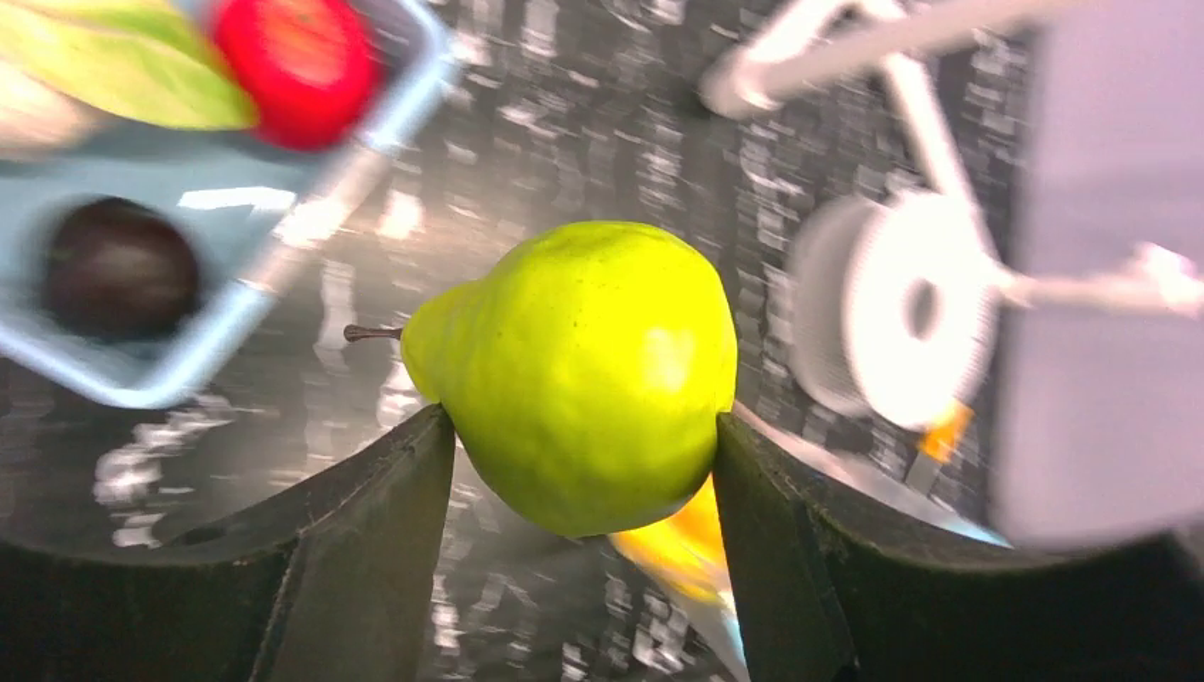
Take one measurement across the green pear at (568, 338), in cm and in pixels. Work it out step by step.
Actual size ≈ 6.7 cm
Endpoints: (557, 534), (576, 223)
Size in pixels = √((576 − 557)² + (534 − 223)²) = 312 px
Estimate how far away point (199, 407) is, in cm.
31.7
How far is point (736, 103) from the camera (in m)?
0.440
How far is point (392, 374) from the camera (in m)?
0.367
